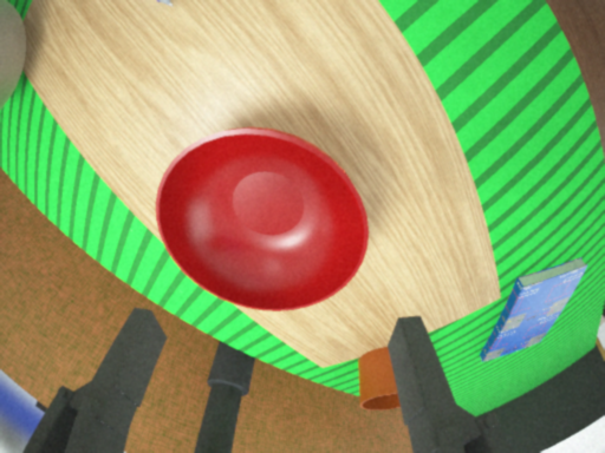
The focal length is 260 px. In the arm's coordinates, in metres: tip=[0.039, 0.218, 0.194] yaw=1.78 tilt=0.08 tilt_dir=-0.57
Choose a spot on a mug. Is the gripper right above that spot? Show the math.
Mug: pixel (377, 381)
Where the gripper would land: (297, 190)
Error right in the picture ~ 0.107 m
Error up in the picture ~ -0.257 m
Picture right, in the arm's axes = (cos(yaw), sin(yaw)) = (cos(1.78), sin(1.78)) = (-0.208, 0.978)
Picture up, in the arm's axes = (-sin(yaw), cos(yaw)) = (-0.978, -0.208)
Move = error right * picture right + error up * picture up = 0.107 * (-0.208, 0.978) + (-0.257) * (-0.978, -0.208) = (0.229, 0.158) m
New position = tip + move = (0.039, 0.218) + (0.229, 0.158) = (0.268, 0.376) m
Length of the move = sqrt(0.229**2 + 0.158**2) = 0.278 m
Lined up (within 0.02 m)? 0.278 >= 0.02, so no
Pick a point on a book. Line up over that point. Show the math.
Book: pixel (533, 308)
Where the gripper would land: (297, 190)
Error right in the picture ~ 0.345 m
Error up in the picture ~ -0.161 m
Picture right, in the arm's axes = (cos(yaw), sin(yaw)) = (cos(1.78), sin(1.78)) = (-0.208, 0.978)
Picture up, in the arm's axes = (-sin(yaw), cos(yaw)) = (-0.978, -0.208)
Move = error right * picture right + error up * picture up = 0.345 * (-0.208, 0.978) + (-0.161) * (-0.978, -0.208) = (0.086, 0.371) m
New position = tip + move = (0.039, 0.218) + (0.086, 0.371) = (0.125, 0.589) m
Length of the move = sqrt(0.086**2 + 0.371**2) = 0.381 m
Lined up before moving (within 0.02 m)? 0.381 >= 0.02, so no
